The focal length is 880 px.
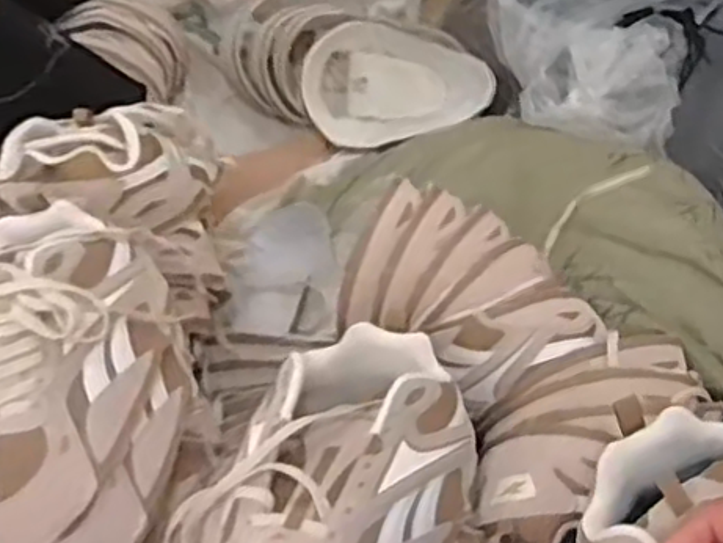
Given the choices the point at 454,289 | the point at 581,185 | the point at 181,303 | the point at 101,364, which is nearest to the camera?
the point at 101,364

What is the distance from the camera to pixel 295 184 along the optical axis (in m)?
1.094

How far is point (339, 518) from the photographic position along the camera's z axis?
57.5 centimetres

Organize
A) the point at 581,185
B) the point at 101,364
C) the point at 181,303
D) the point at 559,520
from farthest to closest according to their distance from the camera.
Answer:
the point at 581,185
the point at 181,303
the point at 101,364
the point at 559,520

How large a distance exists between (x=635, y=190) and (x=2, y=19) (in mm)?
649

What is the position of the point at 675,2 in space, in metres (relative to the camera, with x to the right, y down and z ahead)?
(0.418, -0.363, 1.108)

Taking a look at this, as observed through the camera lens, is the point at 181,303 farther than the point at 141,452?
Yes

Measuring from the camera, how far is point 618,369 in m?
0.629

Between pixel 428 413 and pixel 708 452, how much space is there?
186 millimetres

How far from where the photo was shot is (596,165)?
902 millimetres

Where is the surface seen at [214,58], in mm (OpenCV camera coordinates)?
(-187, -293, 1283)

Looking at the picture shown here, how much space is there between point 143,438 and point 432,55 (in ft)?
2.104

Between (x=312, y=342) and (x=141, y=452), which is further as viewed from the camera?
(x=312, y=342)

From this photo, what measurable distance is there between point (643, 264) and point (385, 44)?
0.510 meters

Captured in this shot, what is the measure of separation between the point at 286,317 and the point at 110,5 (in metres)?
0.537

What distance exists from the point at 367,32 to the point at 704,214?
20.58 inches

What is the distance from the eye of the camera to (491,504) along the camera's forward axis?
60.5 cm

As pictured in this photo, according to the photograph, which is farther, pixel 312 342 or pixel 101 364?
pixel 312 342

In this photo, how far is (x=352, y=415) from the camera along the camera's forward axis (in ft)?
2.148

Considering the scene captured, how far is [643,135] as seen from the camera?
936mm

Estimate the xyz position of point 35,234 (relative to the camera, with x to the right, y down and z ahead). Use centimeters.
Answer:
(-21.5, -2.9, 70.6)

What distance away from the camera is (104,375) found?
64.6 cm

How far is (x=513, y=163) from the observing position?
37.54 inches
